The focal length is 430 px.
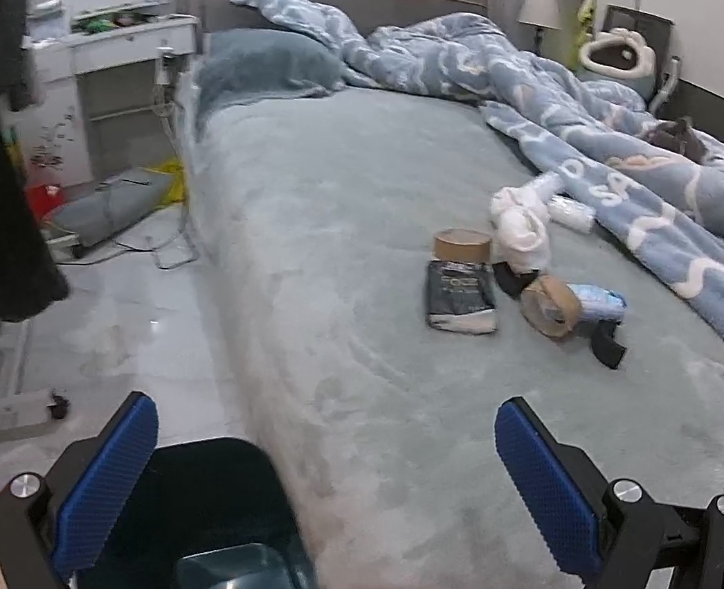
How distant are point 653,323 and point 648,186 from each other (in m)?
0.243

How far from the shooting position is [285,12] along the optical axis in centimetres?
115.3

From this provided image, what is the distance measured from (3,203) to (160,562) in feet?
1.817

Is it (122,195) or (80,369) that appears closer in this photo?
(80,369)

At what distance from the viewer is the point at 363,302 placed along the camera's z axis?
34.5 centimetres

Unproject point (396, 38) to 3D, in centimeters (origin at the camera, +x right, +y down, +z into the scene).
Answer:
(16.2, -104.8, 152.7)

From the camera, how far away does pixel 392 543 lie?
0.206 meters

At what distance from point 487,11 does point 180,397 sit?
2.250 metres

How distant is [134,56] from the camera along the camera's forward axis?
121.2 centimetres

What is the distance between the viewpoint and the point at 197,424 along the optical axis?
0.722 meters

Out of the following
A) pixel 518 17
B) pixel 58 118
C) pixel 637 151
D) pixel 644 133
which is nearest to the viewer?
pixel 637 151

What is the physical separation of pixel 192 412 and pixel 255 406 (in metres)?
0.424

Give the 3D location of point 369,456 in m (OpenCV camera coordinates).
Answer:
(0.006, 0.098, 0.246)

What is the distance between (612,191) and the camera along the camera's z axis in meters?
0.469

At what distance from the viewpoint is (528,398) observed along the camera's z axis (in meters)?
0.263

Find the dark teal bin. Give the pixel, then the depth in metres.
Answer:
[196, 554], 0.513 metres

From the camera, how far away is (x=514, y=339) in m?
0.308

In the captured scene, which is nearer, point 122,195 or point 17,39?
point 17,39
